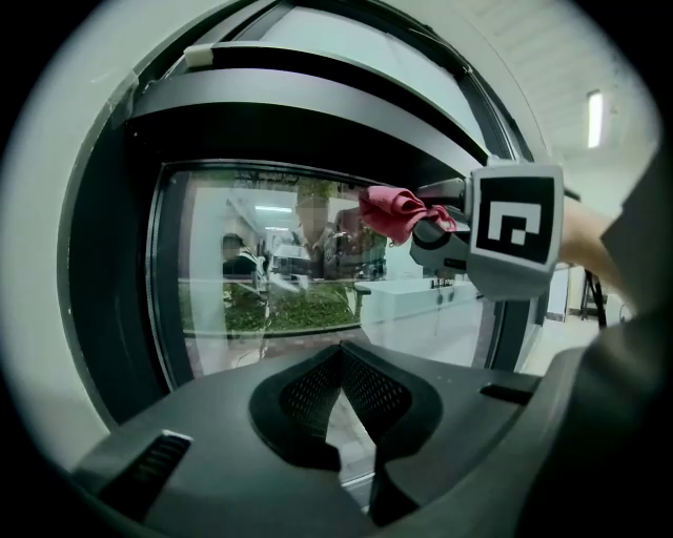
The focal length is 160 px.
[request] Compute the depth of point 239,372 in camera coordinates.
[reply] Measured from the camera, point 239,372 is 6.2 centimetres away.
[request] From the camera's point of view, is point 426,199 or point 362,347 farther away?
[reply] Of point 362,347 and point 426,199, the one farther from the camera is point 426,199.
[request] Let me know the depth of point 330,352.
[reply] In this image, the depth of point 330,352 is roughly 9.4 centimetres.
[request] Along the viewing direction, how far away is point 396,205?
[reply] Looking through the camera, point 396,205 is about 16.7 centimetres away.
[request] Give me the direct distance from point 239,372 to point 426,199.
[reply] A string stretched from point 239,372 to point 426,199 would measure 23.4 centimetres.
